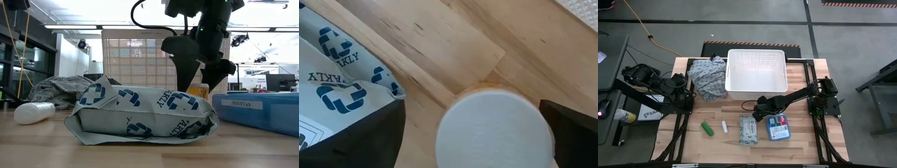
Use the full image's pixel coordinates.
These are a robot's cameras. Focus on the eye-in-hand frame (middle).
> How far must the fingertips go to be at the orange bottle @ [494, 144]? Use m. Answer in a sentence.
It measures 0.030 m.
